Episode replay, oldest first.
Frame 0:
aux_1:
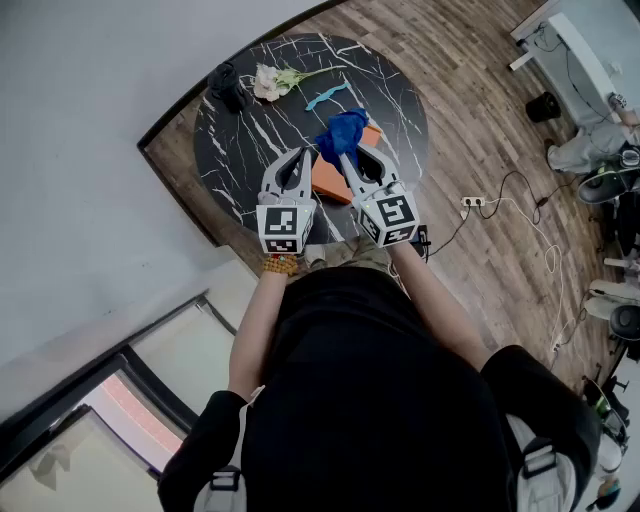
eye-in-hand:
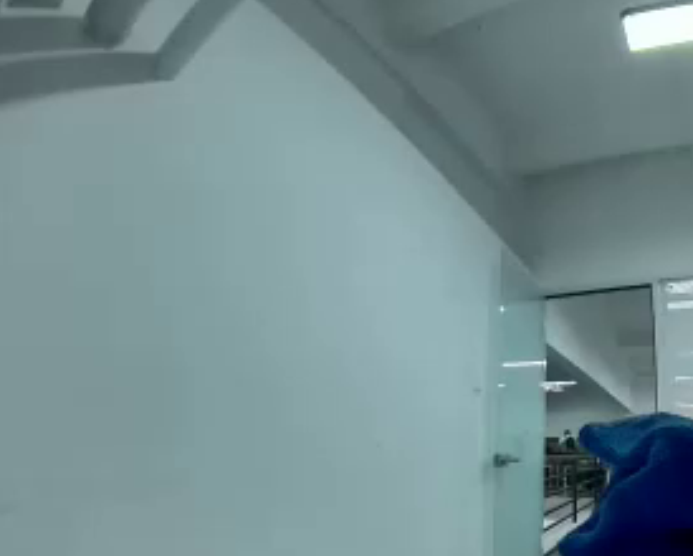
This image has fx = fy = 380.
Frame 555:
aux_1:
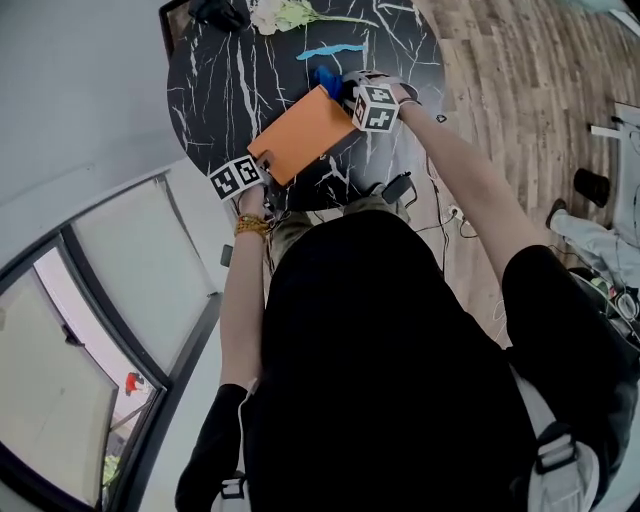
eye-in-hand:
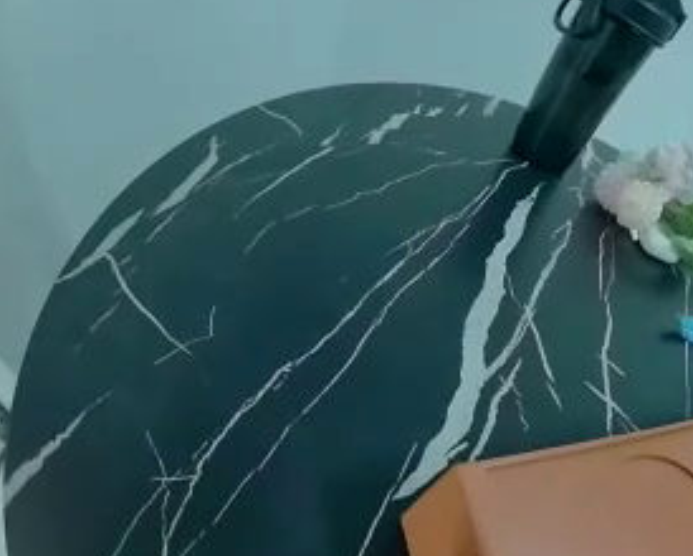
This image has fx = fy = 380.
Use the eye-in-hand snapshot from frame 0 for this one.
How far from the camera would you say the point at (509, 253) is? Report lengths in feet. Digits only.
8.3
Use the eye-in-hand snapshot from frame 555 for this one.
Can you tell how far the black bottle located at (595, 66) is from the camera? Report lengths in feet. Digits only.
1.0
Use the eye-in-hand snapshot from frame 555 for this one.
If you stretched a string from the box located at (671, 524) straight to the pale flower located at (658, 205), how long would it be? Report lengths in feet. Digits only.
1.0
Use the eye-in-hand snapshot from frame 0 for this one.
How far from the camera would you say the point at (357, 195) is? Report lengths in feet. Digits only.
5.5
